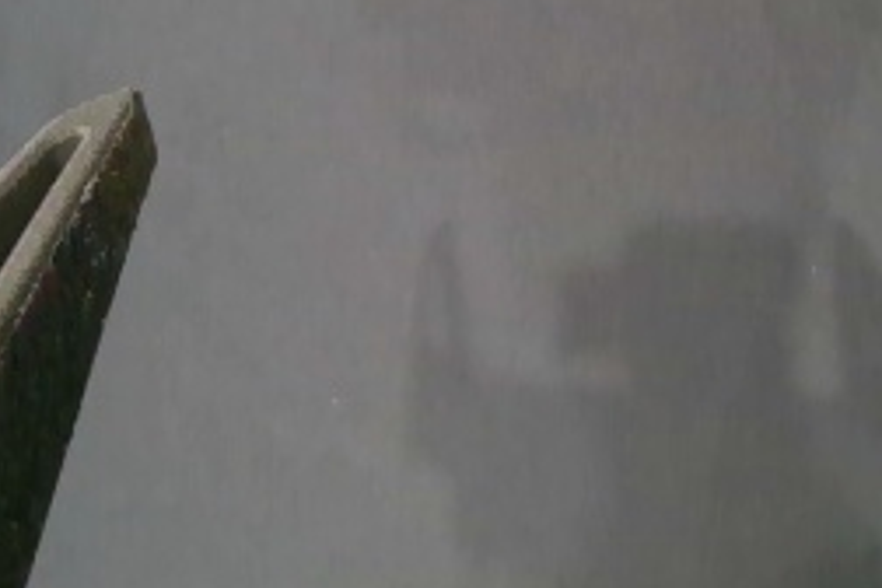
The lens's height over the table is 30 centimetres.
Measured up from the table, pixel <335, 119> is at 0 centimetres.
